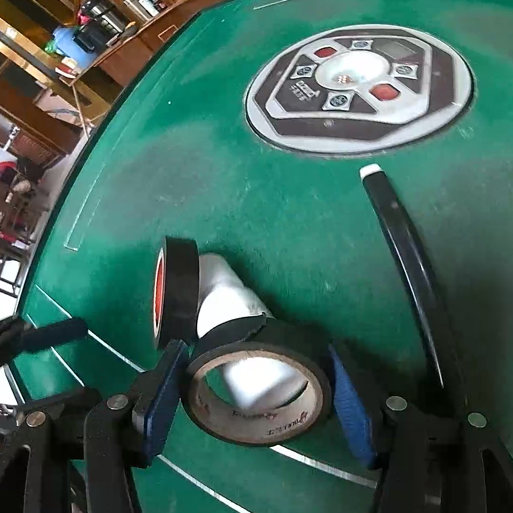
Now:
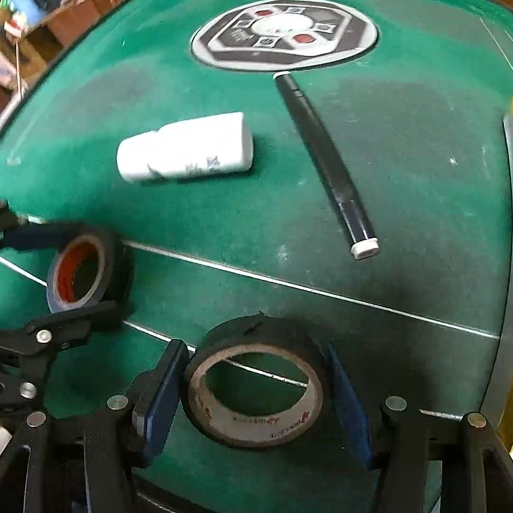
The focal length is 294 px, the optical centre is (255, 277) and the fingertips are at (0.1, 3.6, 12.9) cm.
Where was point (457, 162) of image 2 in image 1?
out of view
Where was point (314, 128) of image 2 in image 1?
[420, 271]
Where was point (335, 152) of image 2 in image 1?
[444, 302]
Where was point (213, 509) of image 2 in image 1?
out of view
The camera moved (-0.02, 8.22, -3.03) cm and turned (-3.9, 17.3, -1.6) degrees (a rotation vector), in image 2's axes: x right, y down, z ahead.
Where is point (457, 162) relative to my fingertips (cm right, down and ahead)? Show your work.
Match in image 1: out of view, so can't triangulate
Estimated depth ≈ 14.4 cm
Right of the camera ≈ 13.0 cm
Down from the camera ≈ -7.4 cm
Offset = (right, down, depth) - fingertips = (13.0, -7.4, 14.4) - (0.1, 3.6, 12.9) = (12.9, -11.0, 1.5) cm
Between the fingers? no
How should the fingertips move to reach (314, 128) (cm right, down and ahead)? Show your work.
Match in image 1: (420, 271)
Lens distortion: too large to triangulate
Estimated depth ≈ 16.0 cm
Right of the camera ≈ 3.6 cm
Down from the camera ≈ -9.1 cm
Offset = (right, down, depth) - fingertips = (3.6, -9.1, 16.0) - (0.1, 3.6, 12.9) = (3.5, -12.7, 3.1) cm
Between the fingers? no
